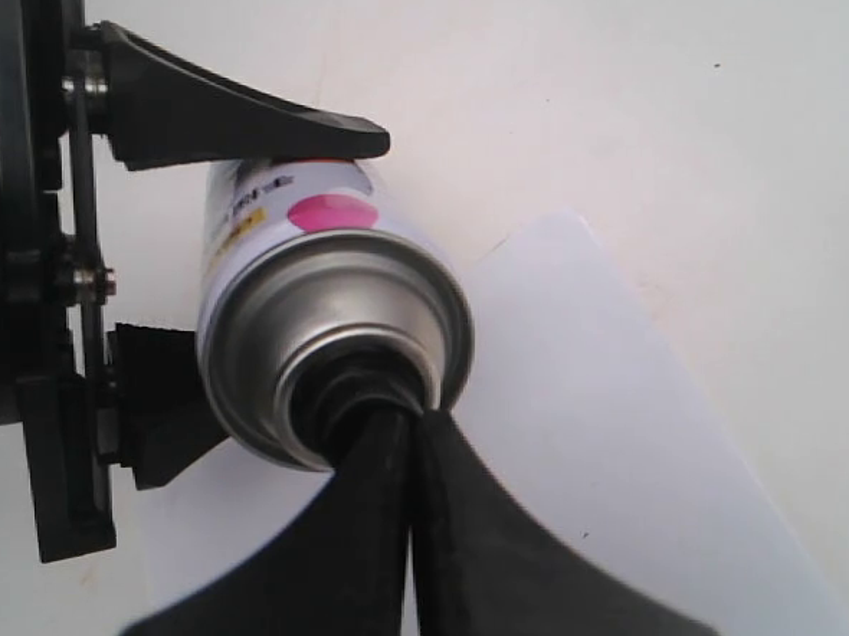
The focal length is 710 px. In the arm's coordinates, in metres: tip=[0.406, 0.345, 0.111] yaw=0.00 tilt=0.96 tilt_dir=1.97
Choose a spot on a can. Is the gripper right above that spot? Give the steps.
Can: pixel (330, 297)
Where the gripper would land: (590, 585)
Offset right in the image ≈ -0.012 m
Offset up in the image ≈ 0.037 m
Image right, in the arm's axes = (cos(yaw), sin(yaw)) = (cos(0.00), sin(0.00)) = (1.000, 0.000)
Image up, in the arm's axes = (-sin(yaw), cos(yaw)) = (0.000, 1.000)
Move = offset right × image right + offset up × image up = -0.012 × (1.000, 0.000) + 0.037 × (0.000, 1.000) = (-0.012, 0.037) m
Goal = tip + move = (0.406, 0.345) + (-0.012, 0.037) = (0.394, 0.382) m
Length of the move = √((-0.012)² + 0.037²) = 0.039 m
Lined up (within 0.02 m)? 0.039 ≥ 0.02, so no
